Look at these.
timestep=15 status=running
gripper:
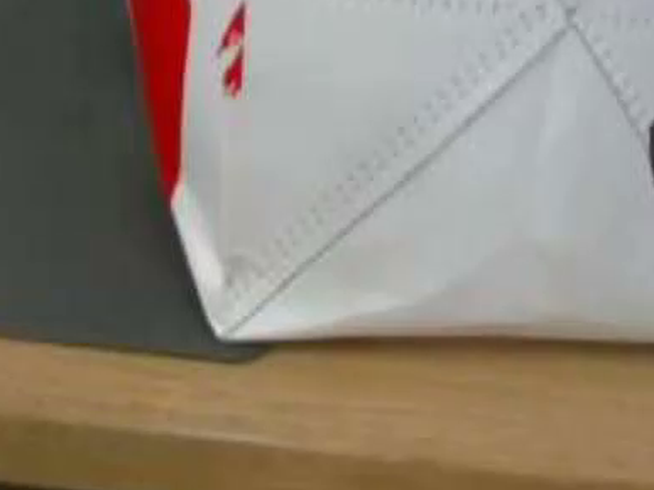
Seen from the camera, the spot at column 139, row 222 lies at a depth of 33 cm.
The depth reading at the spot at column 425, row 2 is 25 cm.
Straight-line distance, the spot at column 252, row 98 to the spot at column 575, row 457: 13 cm.
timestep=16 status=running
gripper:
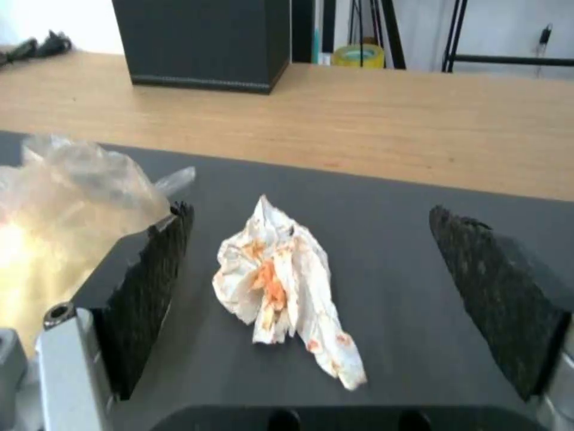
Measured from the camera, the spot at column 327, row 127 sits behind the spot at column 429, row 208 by 9 cm.
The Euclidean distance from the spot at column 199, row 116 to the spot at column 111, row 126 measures 9 cm.
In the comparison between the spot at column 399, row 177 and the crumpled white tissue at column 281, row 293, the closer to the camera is the crumpled white tissue at column 281, row 293.
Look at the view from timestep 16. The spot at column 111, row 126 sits 32 cm from the camera.
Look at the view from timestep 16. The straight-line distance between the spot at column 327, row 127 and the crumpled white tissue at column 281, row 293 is 20 cm.
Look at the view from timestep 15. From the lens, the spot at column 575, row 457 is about 28 cm away.
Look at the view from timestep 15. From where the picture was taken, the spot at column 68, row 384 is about 26 cm away.
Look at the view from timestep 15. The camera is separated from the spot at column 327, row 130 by 26 cm.
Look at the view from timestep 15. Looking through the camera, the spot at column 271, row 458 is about 26 cm away.
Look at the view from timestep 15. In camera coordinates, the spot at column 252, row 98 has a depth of 26 cm.
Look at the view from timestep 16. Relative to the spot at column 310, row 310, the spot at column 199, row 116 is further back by 20 cm.
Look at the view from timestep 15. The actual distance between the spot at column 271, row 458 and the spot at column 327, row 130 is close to 8 cm.
